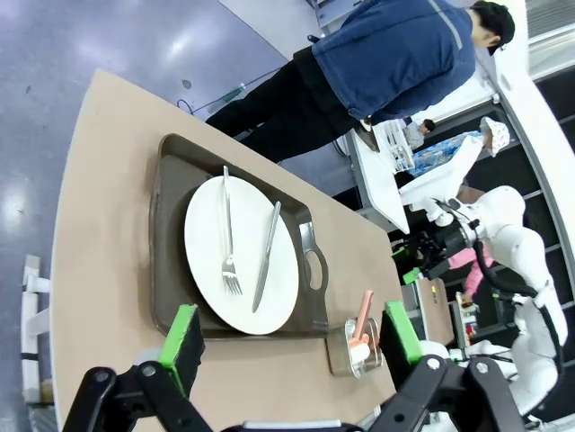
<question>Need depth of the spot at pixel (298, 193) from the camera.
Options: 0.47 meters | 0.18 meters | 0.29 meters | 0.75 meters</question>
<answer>0.75 meters</answer>
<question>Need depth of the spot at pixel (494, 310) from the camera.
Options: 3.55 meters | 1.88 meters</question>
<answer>3.55 meters</answer>
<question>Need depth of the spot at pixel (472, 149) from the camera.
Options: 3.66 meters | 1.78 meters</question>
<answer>1.78 meters</answer>
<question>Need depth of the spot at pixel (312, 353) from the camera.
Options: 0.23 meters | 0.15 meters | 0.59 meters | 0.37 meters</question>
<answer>0.59 meters</answer>
